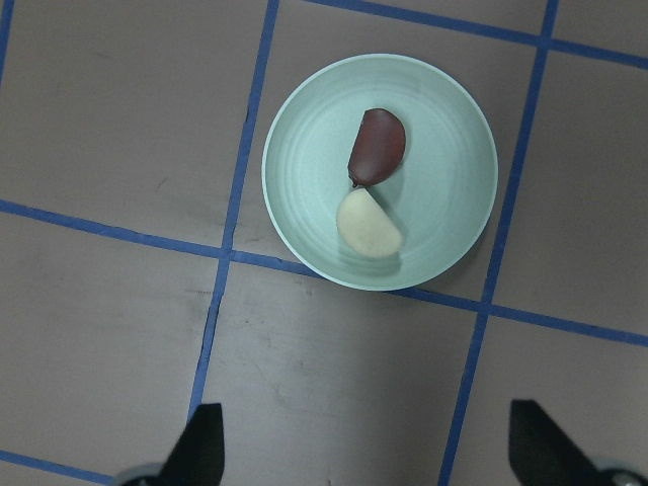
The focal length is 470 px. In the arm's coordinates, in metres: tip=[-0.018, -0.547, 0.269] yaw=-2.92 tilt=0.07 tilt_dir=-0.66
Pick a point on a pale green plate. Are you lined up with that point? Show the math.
Pale green plate: at (437, 197)
Where the gripper would land: (353, 291)
Offset right in the picture: about 0.077 m
Offset up in the picture: about 0.085 m
Picture right, in the arm's axes = (cos(yaw), sin(yaw)) = (cos(-2.92), sin(-2.92)) = (-0.976, -0.220)
Picture up, in the arm's axes = (-sin(yaw), cos(yaw)) = (0.220, -0.976)
Move = offset right * picture right + offset up * picture up = 0.077 * (-0.976, -0.220) + 0.085 * (0.220, -0.976) = (-0.056, -0.100) m
New position = tip + move = (-0.018, -0.547) + (-0.056, -0.100) = (-0.074, -0.647) m
Distance to move = sqrt((-0.056)^2 + (-0.100)^2) = 0.115 m
Lined up (within 0.02 m)? 0.115 >= 0.02, so no
